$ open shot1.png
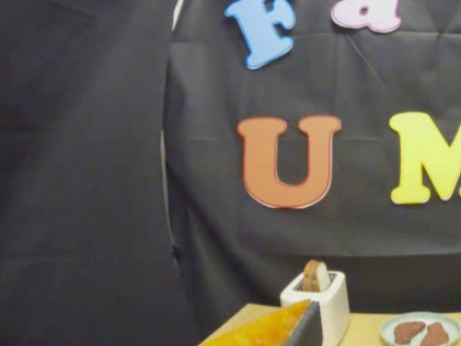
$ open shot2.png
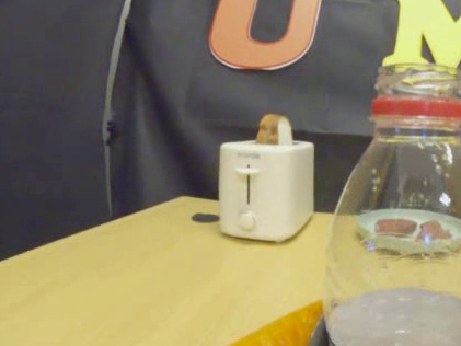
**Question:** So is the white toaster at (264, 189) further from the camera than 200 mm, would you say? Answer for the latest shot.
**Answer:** Yes.

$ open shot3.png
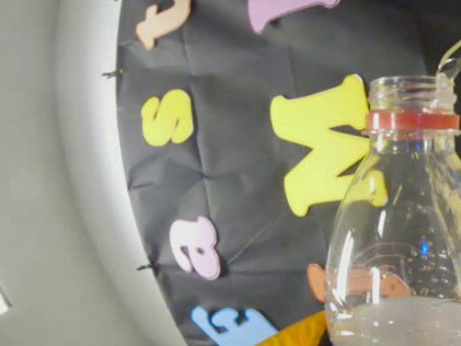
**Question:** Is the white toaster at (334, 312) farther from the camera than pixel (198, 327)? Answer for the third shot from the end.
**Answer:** No.

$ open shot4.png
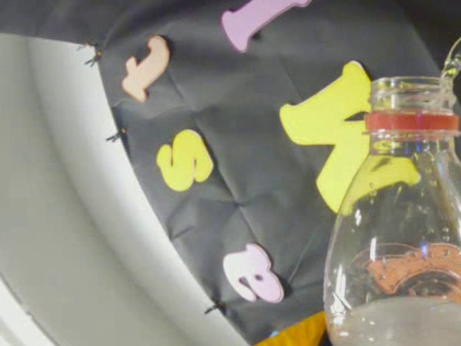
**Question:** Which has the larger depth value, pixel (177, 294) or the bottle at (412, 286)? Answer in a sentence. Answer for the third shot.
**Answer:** In terms of distance to the camera, between pixel (177, 294) and the bottle at (412, 286) the larger belongs to pixel (177, 294).

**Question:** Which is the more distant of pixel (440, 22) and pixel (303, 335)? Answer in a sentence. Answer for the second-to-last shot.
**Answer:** Of the pair pixel (440, 22) and pixel (303, 335), the one farther out is pixel (440, 22).

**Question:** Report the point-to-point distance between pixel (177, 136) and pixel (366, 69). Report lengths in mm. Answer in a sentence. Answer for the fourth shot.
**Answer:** The distance of pixel (177, 136) from pixel (366, 69) is about 723 mm.

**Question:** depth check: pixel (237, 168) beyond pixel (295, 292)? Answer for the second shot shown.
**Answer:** Yes.

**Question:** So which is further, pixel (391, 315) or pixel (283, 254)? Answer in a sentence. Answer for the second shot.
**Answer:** Between pixel (391, 315) and pixel (283, 254), the more distant from the lens is pixel (283, 254).

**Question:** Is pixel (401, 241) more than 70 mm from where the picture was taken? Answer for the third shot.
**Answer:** Yes.

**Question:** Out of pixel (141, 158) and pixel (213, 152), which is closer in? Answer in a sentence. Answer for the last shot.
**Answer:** In the depth comparison of pixel (141, 158) and pixel (213, 152), the closer one is pixel (213, 152).

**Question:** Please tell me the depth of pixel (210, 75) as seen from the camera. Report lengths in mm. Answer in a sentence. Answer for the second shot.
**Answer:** The distance from the camera to pixel (210, 75) is 855 mm.

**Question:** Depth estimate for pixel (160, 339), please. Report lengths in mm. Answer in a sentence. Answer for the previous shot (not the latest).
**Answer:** Seen from the camera, pixel (160, 339) lies at a depth of 1632 mm.

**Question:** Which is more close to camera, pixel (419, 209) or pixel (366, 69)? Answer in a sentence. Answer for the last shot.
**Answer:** In the comparison between pixel (419, 209) and pixel (366, 69), the closer to the camera is pixel (419, 209).

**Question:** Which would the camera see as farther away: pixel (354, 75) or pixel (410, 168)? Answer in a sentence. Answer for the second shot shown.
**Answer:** Checking pixel (354, 75) against pixel (410, 168), the farther from the camera turns out to be pixel (354, 75).

